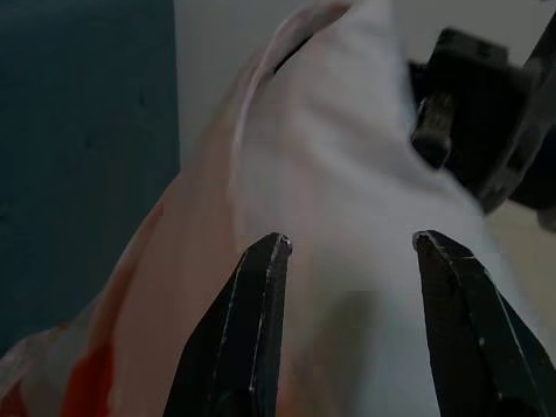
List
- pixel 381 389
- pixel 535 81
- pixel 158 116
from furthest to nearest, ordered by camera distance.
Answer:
1. pixel 158 116
2. pixel 535 81
3. pixel 381 389

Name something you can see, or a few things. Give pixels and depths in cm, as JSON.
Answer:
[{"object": "pillow", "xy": [348, 209], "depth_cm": 13.1}]

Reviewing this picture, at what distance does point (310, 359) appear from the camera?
10.9 centimetres

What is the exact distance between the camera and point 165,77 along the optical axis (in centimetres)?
93.7

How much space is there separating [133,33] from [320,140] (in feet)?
2.587

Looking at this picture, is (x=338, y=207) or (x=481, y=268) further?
(x=338, y=207)

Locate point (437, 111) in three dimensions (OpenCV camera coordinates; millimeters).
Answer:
(57, -35, 167)

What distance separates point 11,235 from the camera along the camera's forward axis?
0.598 m

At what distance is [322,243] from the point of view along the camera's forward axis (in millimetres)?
125

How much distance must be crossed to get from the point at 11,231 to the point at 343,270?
0.583 m

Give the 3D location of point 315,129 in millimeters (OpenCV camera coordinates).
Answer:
(13, -27, 161)

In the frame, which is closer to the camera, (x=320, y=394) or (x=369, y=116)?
(x=320, y=394)

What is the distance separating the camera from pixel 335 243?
124 millimetres

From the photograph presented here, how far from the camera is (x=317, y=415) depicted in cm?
10.3

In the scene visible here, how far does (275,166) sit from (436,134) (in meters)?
0.056

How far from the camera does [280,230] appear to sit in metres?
0.131

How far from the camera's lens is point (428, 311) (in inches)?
3.75

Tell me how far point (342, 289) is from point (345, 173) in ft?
0.152
